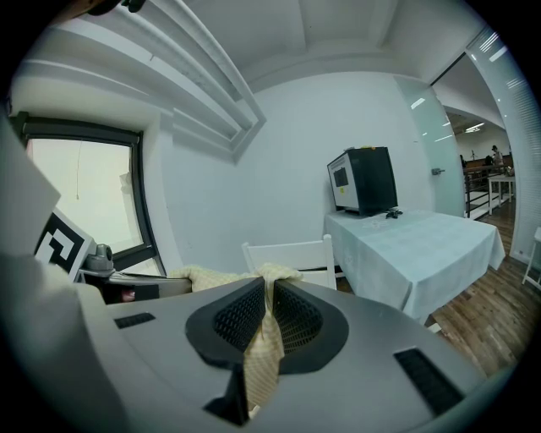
How far from the camera would you say pixel (254, 107) is in feet? Digits only. 3.7
Give the 3D distance separating pixel (160, 183) and pixel (254, 107). In feet, please. Digits only. 3.9
How far does pixel (186, 134) lie from the point of view of this shot in feet? Digits only. 2.9
What's the distance to pixel (160, 183) from the camera position in feet? Digits only. 2.0
So how far away from us is pixel (240, 180) in this picture in feet? Digits only. 5.2
Tell me the distance from the viewpoint to pixel (273, 242). In feet, please. Digits only. 5.2
